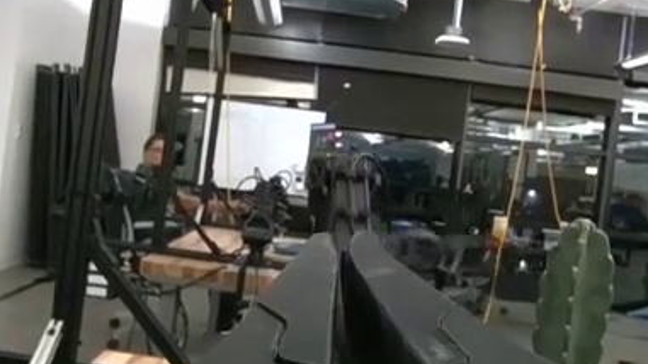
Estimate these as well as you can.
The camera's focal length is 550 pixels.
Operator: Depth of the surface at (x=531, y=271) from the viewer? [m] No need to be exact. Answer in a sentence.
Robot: From the viewpoint of this photo, the surface at (x=531, y=271) is 4.9m away.
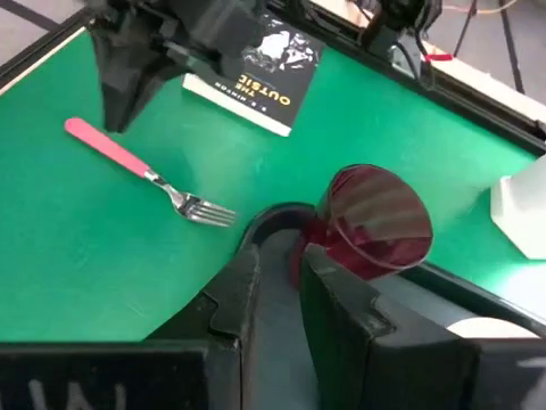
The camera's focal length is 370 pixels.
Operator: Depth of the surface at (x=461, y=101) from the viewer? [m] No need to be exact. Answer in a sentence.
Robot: From the viewpoint of this photo, the surface at (x=461, y=101) is 0.6m away.
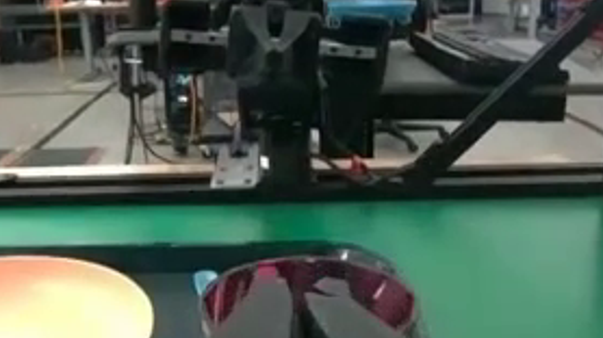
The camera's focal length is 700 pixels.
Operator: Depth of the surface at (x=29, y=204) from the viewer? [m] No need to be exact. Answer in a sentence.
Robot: From the viewpoint of this photo, the surface at (x=29, y=204) is 0.6m away.
